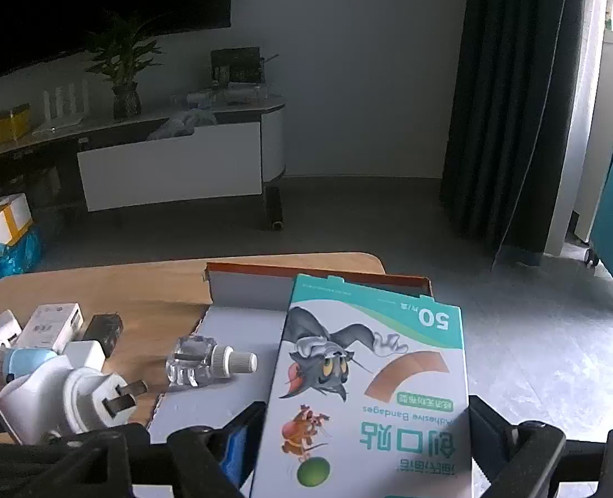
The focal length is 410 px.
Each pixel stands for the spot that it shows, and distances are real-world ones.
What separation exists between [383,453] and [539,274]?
1315 millimetres

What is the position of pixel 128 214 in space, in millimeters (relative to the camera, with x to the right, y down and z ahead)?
(-728, -158, 1589)

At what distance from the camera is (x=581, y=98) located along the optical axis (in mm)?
984

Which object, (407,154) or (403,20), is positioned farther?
(407,154)

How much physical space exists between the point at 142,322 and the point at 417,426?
36.4 centimetres

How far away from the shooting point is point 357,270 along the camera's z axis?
1.600 feet

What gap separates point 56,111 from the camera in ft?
4.601

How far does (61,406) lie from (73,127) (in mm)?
1491

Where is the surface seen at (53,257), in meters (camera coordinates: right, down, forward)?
(-0.945, -0.004, 1.338)

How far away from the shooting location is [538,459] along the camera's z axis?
65 mm

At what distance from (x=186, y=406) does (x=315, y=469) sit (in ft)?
0.793

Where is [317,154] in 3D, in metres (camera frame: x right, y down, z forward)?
(0.039, -0.383, 1.658)

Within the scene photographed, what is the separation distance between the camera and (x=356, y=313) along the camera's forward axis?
134 millimetres

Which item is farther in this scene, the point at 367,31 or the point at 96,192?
the point at 367,31

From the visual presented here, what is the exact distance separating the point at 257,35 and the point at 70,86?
2.491 feet

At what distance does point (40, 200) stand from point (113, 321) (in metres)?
1.359

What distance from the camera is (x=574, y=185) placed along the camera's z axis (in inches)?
44.87

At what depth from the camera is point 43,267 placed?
1277 millimetres

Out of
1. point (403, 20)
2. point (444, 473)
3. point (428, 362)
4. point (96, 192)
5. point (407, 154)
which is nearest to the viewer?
point (444, 473)

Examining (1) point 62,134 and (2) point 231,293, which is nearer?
(2) point 231,293

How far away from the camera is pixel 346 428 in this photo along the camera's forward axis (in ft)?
0.347

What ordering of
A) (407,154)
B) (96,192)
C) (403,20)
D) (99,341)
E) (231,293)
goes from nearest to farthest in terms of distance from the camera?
(99,341)
(231,293)
(96,192)
(403,20)
(407,154)

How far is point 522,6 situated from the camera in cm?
93.4
